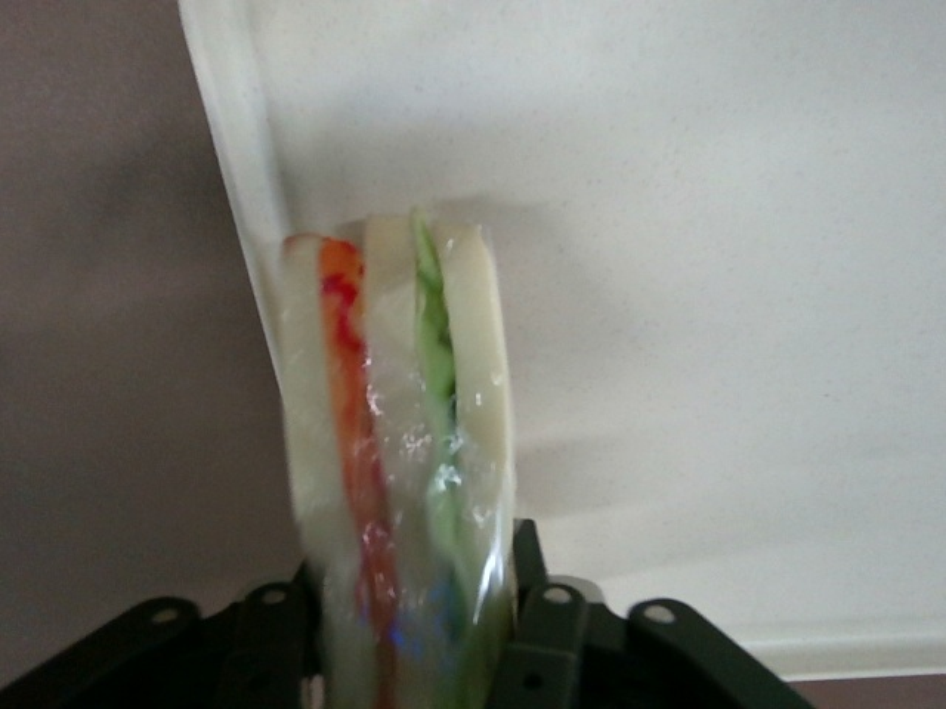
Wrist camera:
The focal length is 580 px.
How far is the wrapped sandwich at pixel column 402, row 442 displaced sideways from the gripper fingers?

3 mm left

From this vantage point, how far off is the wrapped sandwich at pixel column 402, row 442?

roughly 119 mm

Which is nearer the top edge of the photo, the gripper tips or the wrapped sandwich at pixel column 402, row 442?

the wrapped sandwich at pixel column 402, row 442

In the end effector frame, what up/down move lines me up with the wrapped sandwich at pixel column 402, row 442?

43 mm up

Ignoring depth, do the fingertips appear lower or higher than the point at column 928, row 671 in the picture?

higher

